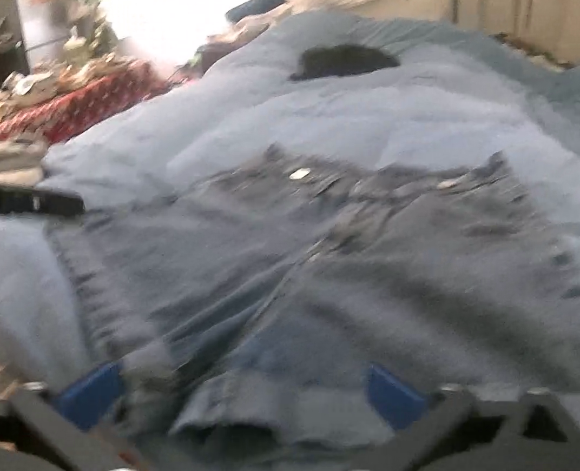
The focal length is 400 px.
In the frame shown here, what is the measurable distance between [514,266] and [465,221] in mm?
76

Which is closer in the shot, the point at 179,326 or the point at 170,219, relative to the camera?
the point at 179,326

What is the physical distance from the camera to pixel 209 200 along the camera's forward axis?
46.0 cm

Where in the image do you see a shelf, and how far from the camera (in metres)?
[9, 57], 2.094 metres

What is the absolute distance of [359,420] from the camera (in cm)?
20.5

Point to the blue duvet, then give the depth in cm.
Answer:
(419, 115), 66.9 cm

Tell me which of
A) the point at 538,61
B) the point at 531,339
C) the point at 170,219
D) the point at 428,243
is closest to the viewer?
the point at 531,339

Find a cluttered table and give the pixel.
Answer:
(61, 110)

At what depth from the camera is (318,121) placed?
674 mm

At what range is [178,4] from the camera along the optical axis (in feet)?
6.809

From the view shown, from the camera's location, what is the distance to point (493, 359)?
22.6 cm

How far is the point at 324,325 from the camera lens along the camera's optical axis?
269mm

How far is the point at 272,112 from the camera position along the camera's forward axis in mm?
758

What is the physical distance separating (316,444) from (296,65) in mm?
1192

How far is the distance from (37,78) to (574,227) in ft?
5.514

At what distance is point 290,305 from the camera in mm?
286

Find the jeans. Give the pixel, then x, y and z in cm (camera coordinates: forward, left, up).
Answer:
(338, 256), at (33.5, -4.1, -1.7)

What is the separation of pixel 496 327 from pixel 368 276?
0.358 ft

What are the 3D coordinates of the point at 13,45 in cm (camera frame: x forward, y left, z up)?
(204.7, 184.7, 138.6)

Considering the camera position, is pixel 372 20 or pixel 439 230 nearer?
pixel 439 230

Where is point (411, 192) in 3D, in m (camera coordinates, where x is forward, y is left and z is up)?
(0.419, -0.132, 0.048)
